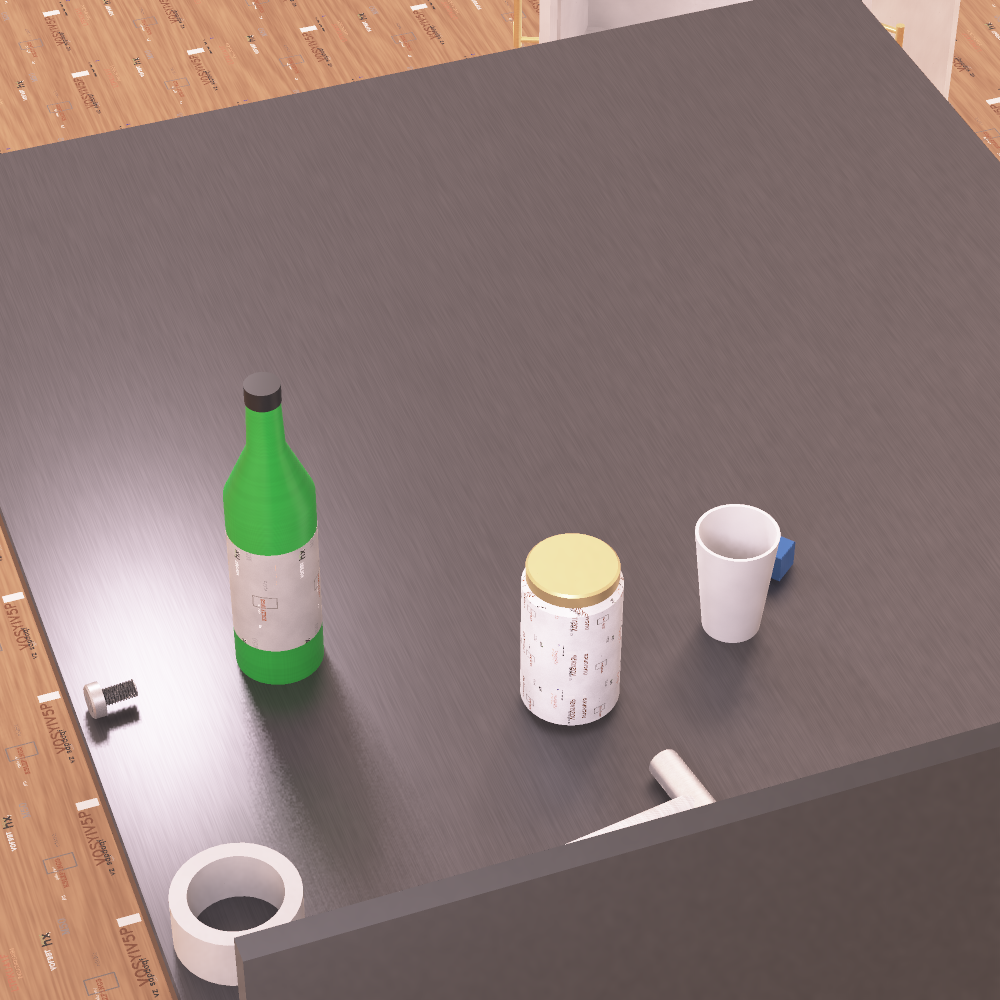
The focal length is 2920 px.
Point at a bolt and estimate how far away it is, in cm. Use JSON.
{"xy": [107, 696], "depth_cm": 244.8}
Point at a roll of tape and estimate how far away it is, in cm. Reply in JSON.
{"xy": [224, 882], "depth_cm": 229.6}
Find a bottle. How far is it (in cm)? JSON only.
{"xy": [272, 547], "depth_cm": 237.9}
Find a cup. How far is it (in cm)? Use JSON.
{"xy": [734, 569], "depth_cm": 245.3}
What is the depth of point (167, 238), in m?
2.956
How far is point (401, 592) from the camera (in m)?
2.570
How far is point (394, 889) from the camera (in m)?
2.316
